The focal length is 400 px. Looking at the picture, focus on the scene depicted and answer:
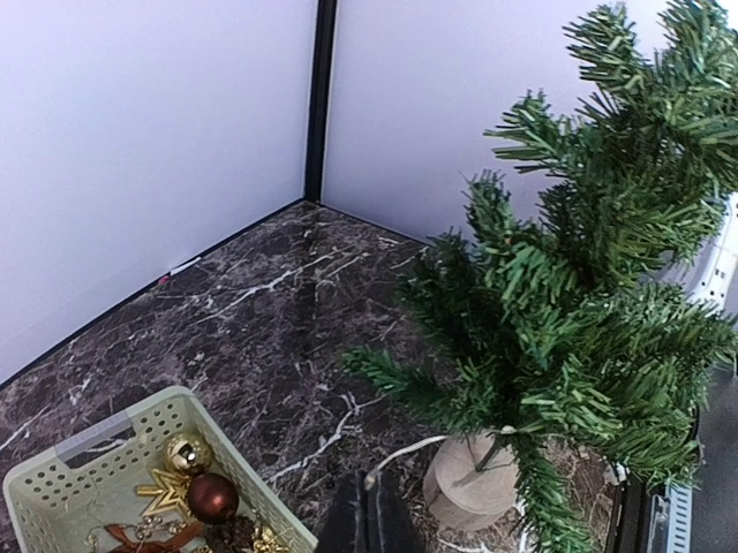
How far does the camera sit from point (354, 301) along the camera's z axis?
1.954 feet

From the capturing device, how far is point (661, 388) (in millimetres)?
140

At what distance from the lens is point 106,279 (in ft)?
1.695

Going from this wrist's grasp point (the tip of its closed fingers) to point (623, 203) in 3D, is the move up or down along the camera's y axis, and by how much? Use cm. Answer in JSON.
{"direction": "up", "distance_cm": 8.7}

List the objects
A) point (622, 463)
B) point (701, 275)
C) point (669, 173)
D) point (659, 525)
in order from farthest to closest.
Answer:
point (701, 275) → point (659, 525) → point (622, 463) → point (669, 173)

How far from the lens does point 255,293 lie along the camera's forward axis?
1.915ft

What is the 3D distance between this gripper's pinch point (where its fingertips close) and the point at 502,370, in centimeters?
13.1

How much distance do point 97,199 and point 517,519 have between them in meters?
0.647

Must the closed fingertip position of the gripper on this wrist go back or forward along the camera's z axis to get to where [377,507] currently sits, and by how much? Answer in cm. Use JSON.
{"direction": "back", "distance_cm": 2.0}

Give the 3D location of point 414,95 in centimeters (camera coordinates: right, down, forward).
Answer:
(10.6, -35.0, 69.8)

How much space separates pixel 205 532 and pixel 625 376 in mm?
350

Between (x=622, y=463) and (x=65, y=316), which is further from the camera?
(x=65, y=316)

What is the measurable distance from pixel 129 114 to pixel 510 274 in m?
0.533

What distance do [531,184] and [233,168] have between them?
0.544 metres

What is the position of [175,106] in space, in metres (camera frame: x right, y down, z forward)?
(-0.276, -0.258, 0.514)

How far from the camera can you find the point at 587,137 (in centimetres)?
15.8

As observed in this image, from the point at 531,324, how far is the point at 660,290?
0.157 meters

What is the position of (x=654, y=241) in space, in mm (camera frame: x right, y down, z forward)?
(140, -17, 152)

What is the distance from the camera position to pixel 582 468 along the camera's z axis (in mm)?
380

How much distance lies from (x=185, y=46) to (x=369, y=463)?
1.992 ft

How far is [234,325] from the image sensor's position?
52.4cm

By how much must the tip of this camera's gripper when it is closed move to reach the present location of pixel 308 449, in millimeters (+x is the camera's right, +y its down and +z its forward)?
(-56, 126, 295)

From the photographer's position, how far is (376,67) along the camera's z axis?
0.706 meters

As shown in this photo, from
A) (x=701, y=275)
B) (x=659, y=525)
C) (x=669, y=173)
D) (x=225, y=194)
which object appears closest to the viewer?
(x=669, y=173)

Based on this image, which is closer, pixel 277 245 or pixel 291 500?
pixel 291 500

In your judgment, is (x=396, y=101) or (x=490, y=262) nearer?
(x=490, y=262)

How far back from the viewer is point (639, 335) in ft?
0.581
